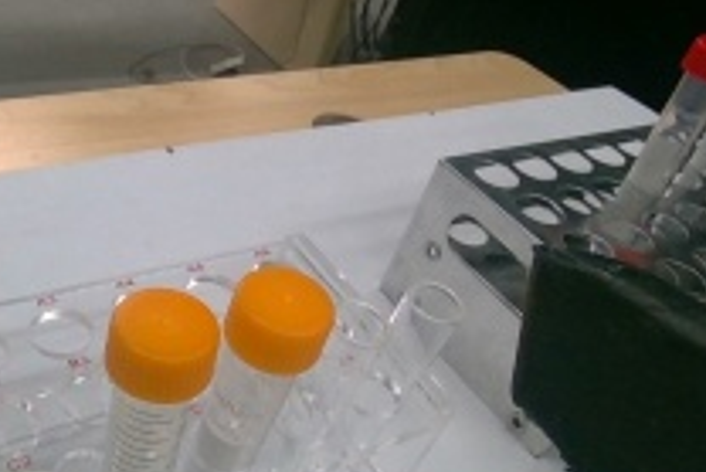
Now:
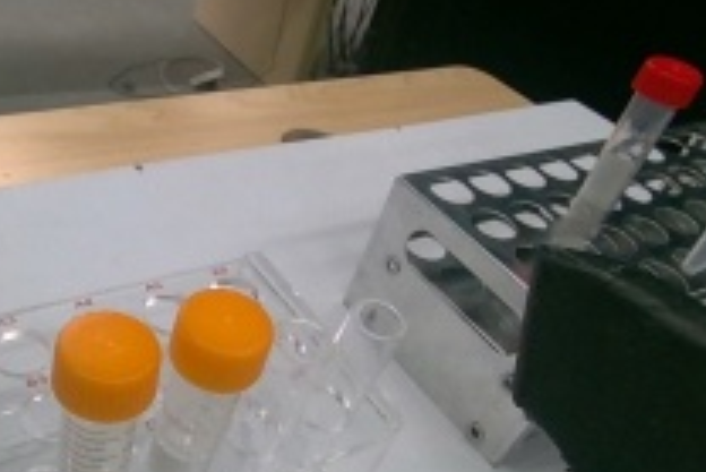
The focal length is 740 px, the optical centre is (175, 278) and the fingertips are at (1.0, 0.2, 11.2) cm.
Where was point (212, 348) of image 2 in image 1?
[271, 327]
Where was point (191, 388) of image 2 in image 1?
[246, 370]
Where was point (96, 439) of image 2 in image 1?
[149, 420]
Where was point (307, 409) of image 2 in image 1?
[356, 394]
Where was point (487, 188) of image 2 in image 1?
[531, 172]
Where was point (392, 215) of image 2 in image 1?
[433, 200]
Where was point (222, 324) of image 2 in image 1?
[282, 303]
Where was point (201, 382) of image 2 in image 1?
[257, 363]
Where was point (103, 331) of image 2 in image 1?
[159, 308]
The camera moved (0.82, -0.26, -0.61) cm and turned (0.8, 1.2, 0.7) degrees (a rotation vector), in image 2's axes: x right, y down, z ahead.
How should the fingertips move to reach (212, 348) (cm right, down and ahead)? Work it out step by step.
Match in image 1: (271, 327)
Lens distortion: small
Without the rotation = (271, 327) rotated by (-0.8, -1.2, -0.7) degrees = (256, 336)
Shift in x = 256 − 212 = 44 px
Pixels from centre = 256 − 175 = 81 px
Depth = (focal length × move right − pixels from centre × move ahead) / shift = (740 × 0.82 − 81 × (-0.61)) / 44 = (606.8 − (-49.41)) / 44 = 656.21 / 44 = 14.9 cm
Right of the camera = (x − centre x) × depth / focal length = (212 − 175) × 14.9 / 740 = 0.7 cm
Down from the camera = (y − centre y) × depth / focal length = (348 − 278) × 14.9 / 740 = 1.4 cm
From the fingertips = (right, down, depth) − fingertips = (0.7, 1.4, 14.9) − (1.0, 0.2, 11.2) = (-0.3, 1.2, 3.7) cm
Is that point where the fingertips would close? no
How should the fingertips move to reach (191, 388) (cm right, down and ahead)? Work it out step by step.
Match in image 1: (246, 370)
Lens distortion: small
Without the rotation = (246, 370) rotated by (-0.8, -1.2, -0.7) degrees = (232, 380)
Shift in x = 232 − 191 = 41 px
Pixels from centre = 232 − 175 = 57 px
Depth = (focal length × move right − pixels from centre × move ahead) / shift = (740 × 0.82 − 57 × (-0.61)) / 41 = (606.8 − (-34.77)) / 41 = 641.57 / 41 = 15.6 cm
Right of the camera = (x − centre x) × depth / focal length = (191 − 175) × 15.6 / 740 = 0.3 cm
Down from the camera = (y − centre y) × depth / focal length = (388 − 278) × 15.6 / 740 = 2.3 cm
From the fingertips = (right, down, depth) − fingertips = (0.3, 2.3, 15.6) − (1.0, 0.2, 11.2) = (-0.7, 2.1, 4.4) cm
Is that point where the fingertips would close? no
